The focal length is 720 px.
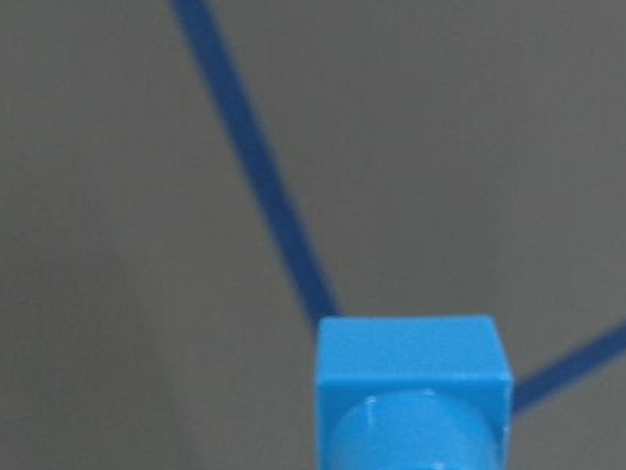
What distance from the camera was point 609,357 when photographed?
0.832 feet

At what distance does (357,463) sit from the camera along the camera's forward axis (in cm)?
12.0

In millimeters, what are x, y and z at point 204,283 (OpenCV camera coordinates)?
(-34, 15, 233)

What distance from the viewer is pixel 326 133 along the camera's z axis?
0.23 meters

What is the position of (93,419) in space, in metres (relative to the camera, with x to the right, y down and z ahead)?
(-0.069, 0.058, 0.234)

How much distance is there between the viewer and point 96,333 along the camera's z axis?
0.23 m

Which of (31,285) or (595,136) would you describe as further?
(595,136)

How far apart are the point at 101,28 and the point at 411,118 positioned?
0.10m

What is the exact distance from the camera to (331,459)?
128 mm

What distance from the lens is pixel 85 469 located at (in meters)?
0.23

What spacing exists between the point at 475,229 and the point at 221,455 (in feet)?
0.37

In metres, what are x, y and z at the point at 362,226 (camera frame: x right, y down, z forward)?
(0.017, -0.003, 0.239)

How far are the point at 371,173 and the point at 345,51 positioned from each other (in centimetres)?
4.1

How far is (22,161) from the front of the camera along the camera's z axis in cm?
21.9

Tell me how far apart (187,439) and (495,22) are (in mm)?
171

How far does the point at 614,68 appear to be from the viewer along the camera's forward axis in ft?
0.81

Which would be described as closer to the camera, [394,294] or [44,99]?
[44,99]

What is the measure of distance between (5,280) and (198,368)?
0.213ft

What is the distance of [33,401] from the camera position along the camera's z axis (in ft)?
0.76

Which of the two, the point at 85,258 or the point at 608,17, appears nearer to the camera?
the point at 85,258

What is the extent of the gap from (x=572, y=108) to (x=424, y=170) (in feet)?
0.19
